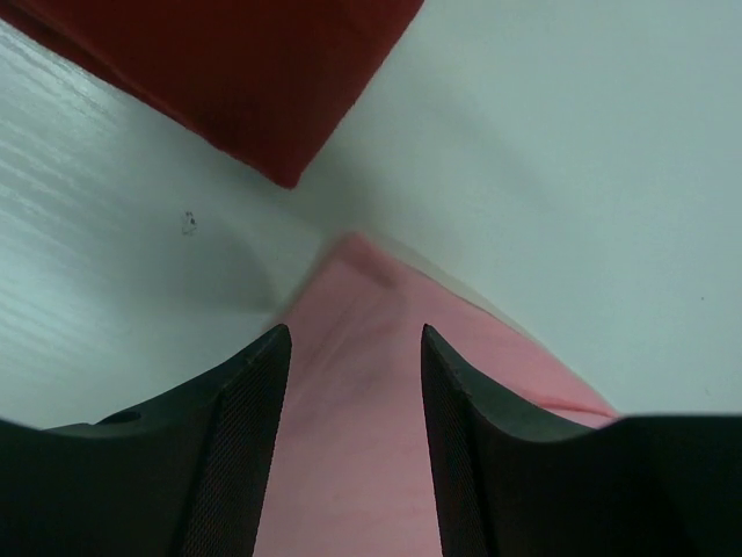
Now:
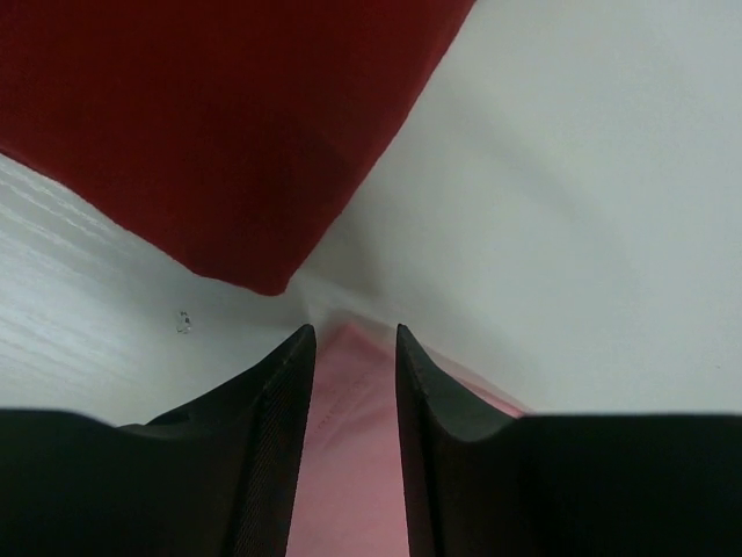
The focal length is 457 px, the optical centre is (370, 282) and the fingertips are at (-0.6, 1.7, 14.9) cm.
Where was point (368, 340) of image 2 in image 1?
[374, 249]
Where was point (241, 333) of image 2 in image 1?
[250, 233]
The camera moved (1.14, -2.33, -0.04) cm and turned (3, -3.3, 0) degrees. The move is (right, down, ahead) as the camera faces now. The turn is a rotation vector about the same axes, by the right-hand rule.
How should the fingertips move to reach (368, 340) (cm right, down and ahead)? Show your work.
In image 1: (374, 249)
Lens distortion: small
Without the rotation = (374, 249) rotated by (-3, 3.3, 0) degrees = (400, 273)
Disparity in y = 273 - 340 = -67 px
Pixels from centre = 273 - 282 = -9 px
Depth = (focal length * move down - pixels from centre * move ahead) / disparity = (457 * (-2.33) - (-9) * (-0.04)) / (-67) = (-1064.81 - 0.36) / (-67) = -1065.17 / (-67) = 15.9 cm
Right of the camera = (x - centre x) * depth / focal length = (368 - 370) * 15.9 / 457 = -0.1 cm
Down from the camera = (y - centre y) * depth / focal length = (340 - 282) * 15.9 / 457 = 2.0 cm
Offset = (right, down, depth) - fingertips = (-0.1, 2.0, 15.9) - (-0.6, 1.7, 14.9) = (0.5, 0.3, 1.0) cm
Between the fingers? yes
